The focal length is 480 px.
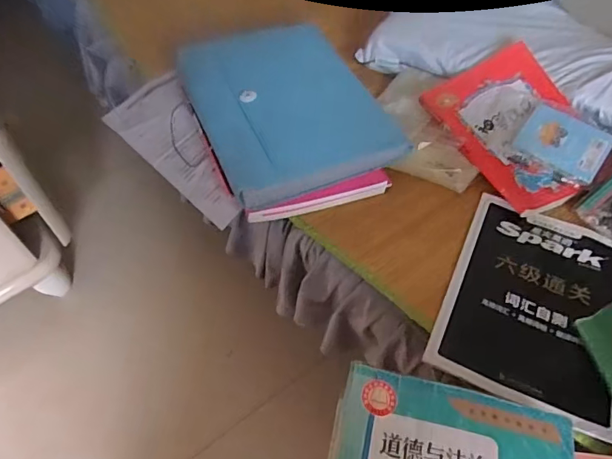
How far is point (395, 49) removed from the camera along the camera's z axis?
74.6cm

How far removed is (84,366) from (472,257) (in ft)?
2.846

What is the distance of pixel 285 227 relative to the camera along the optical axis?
0.654 meters

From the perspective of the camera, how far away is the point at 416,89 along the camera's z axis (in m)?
0.738

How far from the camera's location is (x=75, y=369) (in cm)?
102.4

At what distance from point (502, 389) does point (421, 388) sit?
9.7cm

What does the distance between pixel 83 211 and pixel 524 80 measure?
3.256 ft

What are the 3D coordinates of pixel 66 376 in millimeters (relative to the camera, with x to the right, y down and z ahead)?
(-510, 314, 1015)

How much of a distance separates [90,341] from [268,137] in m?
0.702

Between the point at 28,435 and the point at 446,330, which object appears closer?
the point at 446,330

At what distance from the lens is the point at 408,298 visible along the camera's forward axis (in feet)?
1.682

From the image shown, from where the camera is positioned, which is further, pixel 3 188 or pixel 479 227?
pixel 3 188

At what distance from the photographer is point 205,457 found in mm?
884

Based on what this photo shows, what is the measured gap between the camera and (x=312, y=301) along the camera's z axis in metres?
0.646

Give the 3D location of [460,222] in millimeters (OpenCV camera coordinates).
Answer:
(189, -9, 581)

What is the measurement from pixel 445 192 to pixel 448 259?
10.5 cm

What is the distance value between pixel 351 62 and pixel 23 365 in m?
0.902

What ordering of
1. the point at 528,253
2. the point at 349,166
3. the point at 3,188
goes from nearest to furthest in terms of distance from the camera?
1. the point at 528,253
2. the point at 349,166
3. the point at 3,188

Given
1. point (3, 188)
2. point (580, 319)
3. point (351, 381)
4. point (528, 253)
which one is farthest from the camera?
point (3, 188)

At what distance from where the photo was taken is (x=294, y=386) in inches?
36.82

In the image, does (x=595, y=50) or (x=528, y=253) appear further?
(x=595, y=50)

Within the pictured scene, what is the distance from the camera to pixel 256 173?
23.83 inches

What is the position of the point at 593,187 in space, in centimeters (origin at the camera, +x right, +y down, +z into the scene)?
(36.5, -5.3, 60.4)
